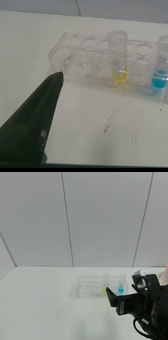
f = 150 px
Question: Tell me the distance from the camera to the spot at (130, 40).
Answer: 15.3 in

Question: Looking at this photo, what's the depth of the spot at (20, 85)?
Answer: 14.6 in

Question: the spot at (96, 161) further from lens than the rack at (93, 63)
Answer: no

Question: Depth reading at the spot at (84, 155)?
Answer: 9.8 in

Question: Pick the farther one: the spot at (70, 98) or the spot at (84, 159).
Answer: the spot at (70, 98)

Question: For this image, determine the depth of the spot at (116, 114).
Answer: 11.0 in

